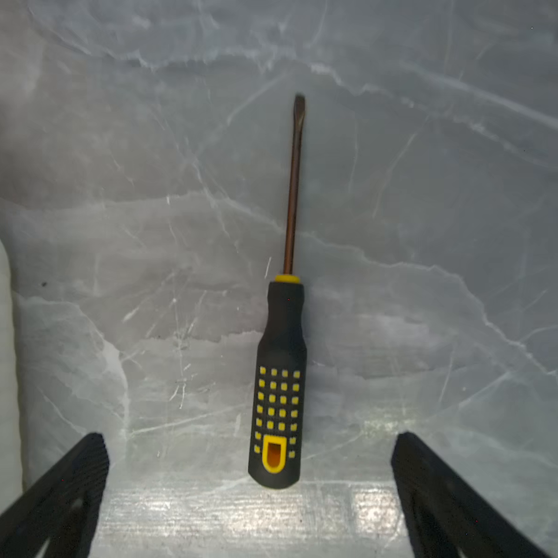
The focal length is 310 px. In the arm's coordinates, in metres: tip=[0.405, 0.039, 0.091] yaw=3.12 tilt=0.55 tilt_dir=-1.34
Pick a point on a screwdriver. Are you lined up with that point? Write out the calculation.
Screwdriver: pixel (277, 382)
Spot straight below the gripper: (272, 394)
Error right in the image ≈ 0.003 m
Error up in the image ≈ 0.005 m
Image right, in the arm's axes = (cos(yaw), sin(yaw)) = (cos(3.12), sin(3.12)) = (-1.000, 0.022)
Image up, in the arm's axes = (-sin(yaw), cos(yaw)) = (-0.022, -1.000)
Move = error right × image right + error up × image up = 0.003 × (-1.000, 0.022) + 0.005 × (-0.022, -1.000) = (-0.003, -0.005) m
Target = tip + move = (0.405, 0.039) + (-0.003, -0.005) = (0.402, 0.034) m
Distance to move = √((-0.003)² + (-0.005)²) = 0.006 m
Lined up (within 0.02 m)? 0.006 < 0.02, so yes
